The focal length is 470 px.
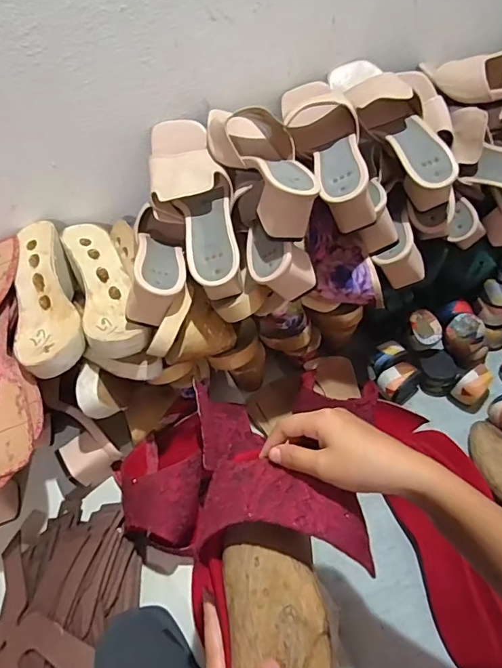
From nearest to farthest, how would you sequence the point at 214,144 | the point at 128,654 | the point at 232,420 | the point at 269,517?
the point at 269,517, the point at 128,654, the point at 214,144, the point at 232,420

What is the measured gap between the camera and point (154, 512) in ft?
1.733

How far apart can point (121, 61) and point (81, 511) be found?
1.784 ft

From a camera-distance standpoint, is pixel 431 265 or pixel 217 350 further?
pixel 431 265

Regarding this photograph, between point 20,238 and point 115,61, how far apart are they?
0.254 m

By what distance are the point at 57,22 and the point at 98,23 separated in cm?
4.2

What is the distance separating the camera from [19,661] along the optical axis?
479mm

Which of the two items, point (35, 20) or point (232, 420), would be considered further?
point (232, 420)

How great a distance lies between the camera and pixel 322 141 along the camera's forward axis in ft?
1.910

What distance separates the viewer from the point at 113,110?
0.573m

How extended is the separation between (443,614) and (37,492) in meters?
0.512

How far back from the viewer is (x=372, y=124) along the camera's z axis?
2.050ft

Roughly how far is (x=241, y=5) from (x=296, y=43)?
0.294 feet

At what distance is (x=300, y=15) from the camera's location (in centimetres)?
57.1

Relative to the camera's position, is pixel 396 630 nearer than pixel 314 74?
Yes

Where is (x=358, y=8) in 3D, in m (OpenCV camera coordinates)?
(0.143, -0.433, 0.597)

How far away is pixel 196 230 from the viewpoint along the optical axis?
0.547 metres

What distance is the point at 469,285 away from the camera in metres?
0.710

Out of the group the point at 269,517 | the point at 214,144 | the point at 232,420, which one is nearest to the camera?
the point at 269,517

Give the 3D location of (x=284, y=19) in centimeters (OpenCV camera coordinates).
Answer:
(4.2, -39.3, 56.4)

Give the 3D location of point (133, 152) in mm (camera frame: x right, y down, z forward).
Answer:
(-157, -245, 620)

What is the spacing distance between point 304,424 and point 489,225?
485 mm

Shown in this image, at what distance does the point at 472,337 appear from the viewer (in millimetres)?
673
